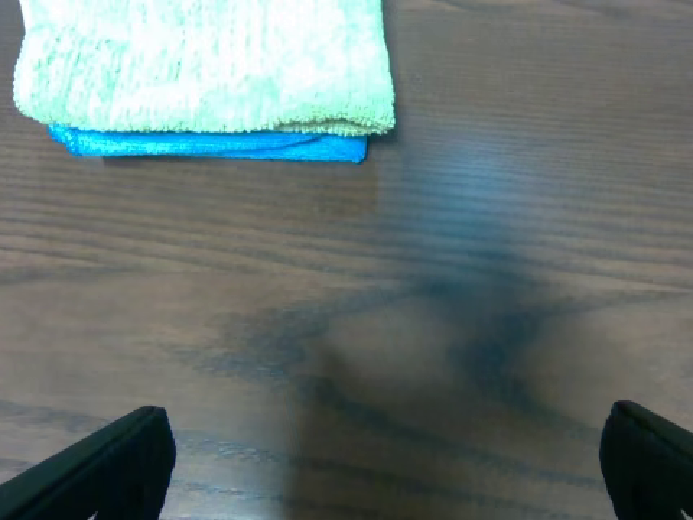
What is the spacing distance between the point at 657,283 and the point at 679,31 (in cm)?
17.1

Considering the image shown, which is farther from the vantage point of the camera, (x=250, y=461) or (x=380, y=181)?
(x=380, y=181)

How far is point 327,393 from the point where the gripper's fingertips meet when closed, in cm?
10.3

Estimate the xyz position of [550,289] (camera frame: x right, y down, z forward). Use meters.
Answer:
(0.093, 0.013, 0.207)

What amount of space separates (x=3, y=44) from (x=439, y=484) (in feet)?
1.10

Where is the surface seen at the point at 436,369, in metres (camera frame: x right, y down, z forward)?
(0.038, 0.046, 0.196)

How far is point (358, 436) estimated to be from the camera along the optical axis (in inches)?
7.38

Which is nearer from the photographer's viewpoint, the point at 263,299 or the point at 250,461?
the point at 250,461

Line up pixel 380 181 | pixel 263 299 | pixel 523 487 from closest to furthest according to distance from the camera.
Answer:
pixel 523 487 → pixel 263 299 → pixel 380 181

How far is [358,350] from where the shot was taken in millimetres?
201

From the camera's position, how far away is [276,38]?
217 millimetres

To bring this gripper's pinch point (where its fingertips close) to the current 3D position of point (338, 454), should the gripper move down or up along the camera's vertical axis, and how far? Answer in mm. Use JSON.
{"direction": "down", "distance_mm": 43}

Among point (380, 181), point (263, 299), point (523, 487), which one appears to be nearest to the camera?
point (523, 487)

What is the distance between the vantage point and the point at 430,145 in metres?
0.24

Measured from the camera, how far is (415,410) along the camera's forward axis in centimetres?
19.0

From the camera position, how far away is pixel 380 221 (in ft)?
0.74

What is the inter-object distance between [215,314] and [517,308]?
0.440ft

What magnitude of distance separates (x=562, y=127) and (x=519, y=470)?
0.566 feet

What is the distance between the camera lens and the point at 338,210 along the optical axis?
9.05 inches

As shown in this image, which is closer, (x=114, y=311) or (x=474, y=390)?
(x=474, y=390)

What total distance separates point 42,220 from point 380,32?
18.6cm

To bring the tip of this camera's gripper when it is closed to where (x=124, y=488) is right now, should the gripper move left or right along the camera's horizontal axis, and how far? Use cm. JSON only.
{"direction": "left", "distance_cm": 4.6}

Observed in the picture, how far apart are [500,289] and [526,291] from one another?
1.2 cm

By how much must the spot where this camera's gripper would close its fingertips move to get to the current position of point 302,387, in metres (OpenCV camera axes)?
(-0.024, 0.019, 0.102)

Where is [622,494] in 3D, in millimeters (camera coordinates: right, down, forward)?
(49, 42, 79)

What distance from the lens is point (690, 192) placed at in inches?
8.76

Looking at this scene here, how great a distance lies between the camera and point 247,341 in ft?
0.68
